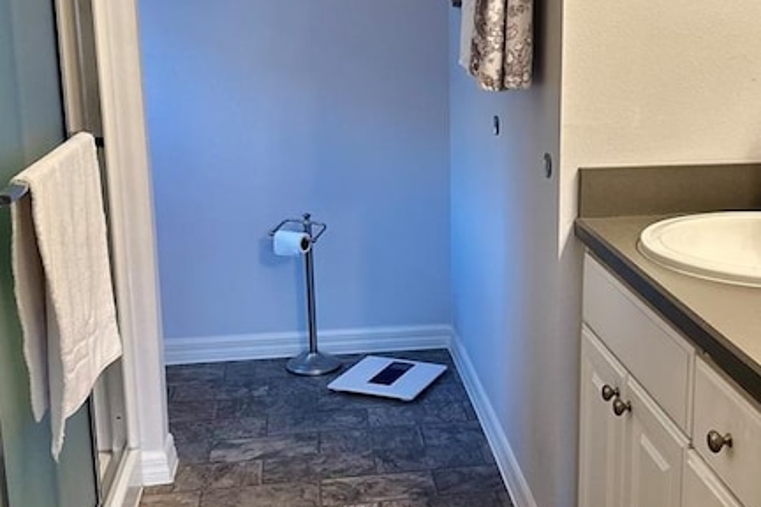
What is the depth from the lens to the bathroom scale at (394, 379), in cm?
341.9
